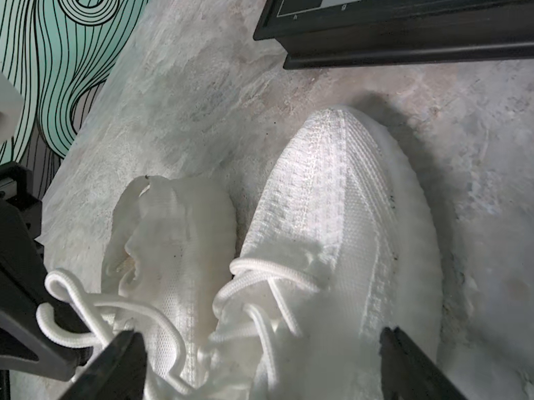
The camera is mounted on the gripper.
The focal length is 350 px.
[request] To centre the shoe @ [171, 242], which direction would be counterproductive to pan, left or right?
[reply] right
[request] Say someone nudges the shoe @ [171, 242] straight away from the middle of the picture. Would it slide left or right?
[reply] left
